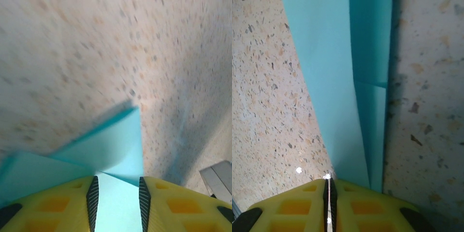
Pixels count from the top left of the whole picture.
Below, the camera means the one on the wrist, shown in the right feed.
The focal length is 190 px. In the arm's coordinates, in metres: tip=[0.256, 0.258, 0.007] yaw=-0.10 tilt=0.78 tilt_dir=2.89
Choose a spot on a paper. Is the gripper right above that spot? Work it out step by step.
Paper: at (341, 72)
Spot straight below the gripper: (334, 184)
Error right in the picture: about 0.007 m
Error up in the picture: about 0.056 m
Picture right, in the arm's axes = (cos(yaw), sin(yaw)) = (cos(-0.10), sin(-0.10)) = (0.995, -0.100)
Picture up, in the arm's axes = (-sin(yaw), cos(yaw)) = (0.100, 0.995)
Move = error right * picture right + error up * picture up = 0.007 * (0.995, -0.100) + 0.056 * (0.100, 0.995) = (0.013, 0.055) m
New position = tip + move = (0.256, 0.258) + (0.013, 0.055) = (0.269, 0.313) m
Length of the move = sqrt(0.013^2 + 0.055^2) = 0.057 m
Lined up (within 0.02 m)? 0.057 >= 0.02, so no
